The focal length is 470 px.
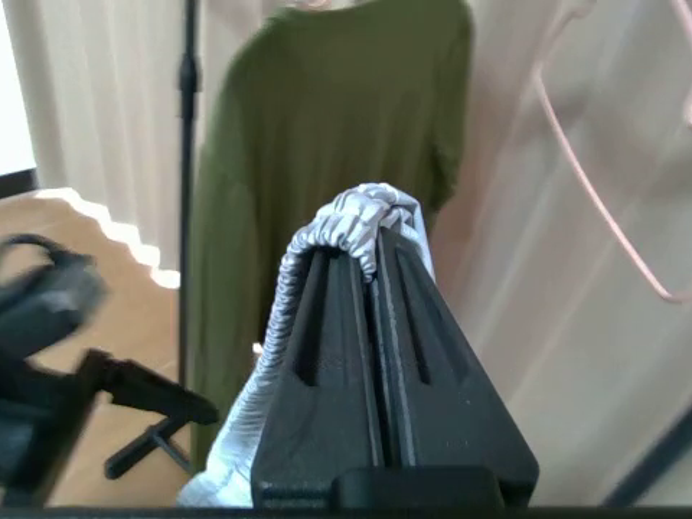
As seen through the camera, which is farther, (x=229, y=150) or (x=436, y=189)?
(x=436, y=189)

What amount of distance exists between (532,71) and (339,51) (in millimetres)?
307

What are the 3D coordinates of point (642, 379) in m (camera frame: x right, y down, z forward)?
(0.429, 0.174, 0.688)

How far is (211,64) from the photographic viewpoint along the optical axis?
0.821 meters

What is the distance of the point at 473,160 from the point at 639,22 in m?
0.239

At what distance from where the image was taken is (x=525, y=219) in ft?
2.202

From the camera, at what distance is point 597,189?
60.6 cm

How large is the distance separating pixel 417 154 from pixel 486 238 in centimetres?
24.0

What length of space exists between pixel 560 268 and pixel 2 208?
163.0 centimetres

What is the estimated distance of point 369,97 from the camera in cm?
43.7

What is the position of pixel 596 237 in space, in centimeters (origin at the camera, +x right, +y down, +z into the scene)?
(33.3, -3.0, 63.4)

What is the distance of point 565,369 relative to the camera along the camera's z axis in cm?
74.7

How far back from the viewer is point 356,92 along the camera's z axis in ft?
1.379

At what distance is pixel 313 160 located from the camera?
41.1cm

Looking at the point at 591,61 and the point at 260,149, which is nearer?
the point at 260,149

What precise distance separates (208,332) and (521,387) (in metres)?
0.612

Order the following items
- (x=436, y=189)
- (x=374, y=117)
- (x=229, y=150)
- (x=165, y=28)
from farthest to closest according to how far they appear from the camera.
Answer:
(x=165, y=28) > (x=436, y=189) > (x=374, y=117) > (x=229, y=150)

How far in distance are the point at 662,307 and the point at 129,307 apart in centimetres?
116.4

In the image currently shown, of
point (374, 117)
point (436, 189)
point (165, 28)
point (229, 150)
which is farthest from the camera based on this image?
point (165, 28)

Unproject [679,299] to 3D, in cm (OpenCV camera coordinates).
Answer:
(42.8, 5.1, 61.2)

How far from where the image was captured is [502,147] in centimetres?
64.1

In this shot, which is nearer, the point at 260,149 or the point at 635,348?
the point at 260,149

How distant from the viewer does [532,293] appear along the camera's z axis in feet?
2.357
